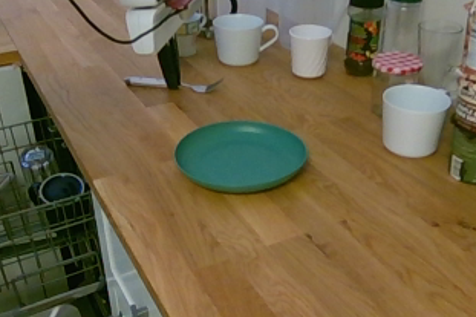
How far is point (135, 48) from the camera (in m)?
0.983
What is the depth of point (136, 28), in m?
0.965
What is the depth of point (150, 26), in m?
0.959
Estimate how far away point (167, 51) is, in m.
1.060
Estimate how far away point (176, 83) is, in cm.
110.9
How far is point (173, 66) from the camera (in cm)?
108.2
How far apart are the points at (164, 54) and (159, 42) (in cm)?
6.4
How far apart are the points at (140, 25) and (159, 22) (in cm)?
5.2
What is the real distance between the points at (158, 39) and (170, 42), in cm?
6.8
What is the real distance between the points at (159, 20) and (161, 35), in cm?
2.6
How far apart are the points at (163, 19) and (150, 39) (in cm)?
6.8
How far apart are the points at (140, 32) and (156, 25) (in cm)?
4.0
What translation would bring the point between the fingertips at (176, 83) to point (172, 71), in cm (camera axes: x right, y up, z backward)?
-0.4, 1.7, 3.2
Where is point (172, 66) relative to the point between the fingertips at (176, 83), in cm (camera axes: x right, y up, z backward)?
-0.3, 2.4, 3.9
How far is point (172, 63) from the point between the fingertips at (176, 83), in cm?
5.3
